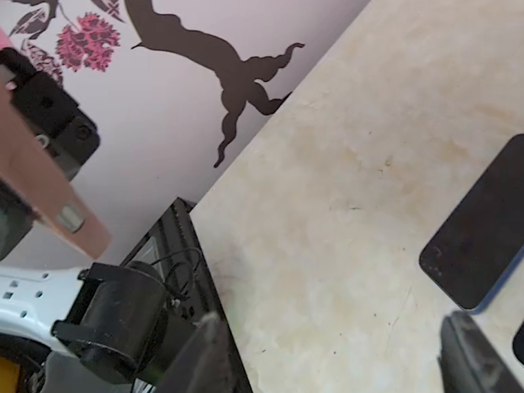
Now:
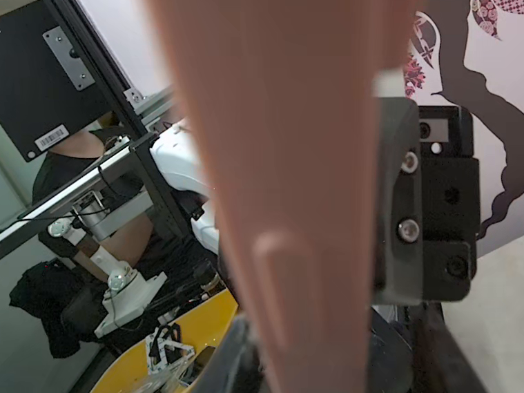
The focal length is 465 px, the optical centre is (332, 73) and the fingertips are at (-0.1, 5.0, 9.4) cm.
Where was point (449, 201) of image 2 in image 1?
[46, 107]
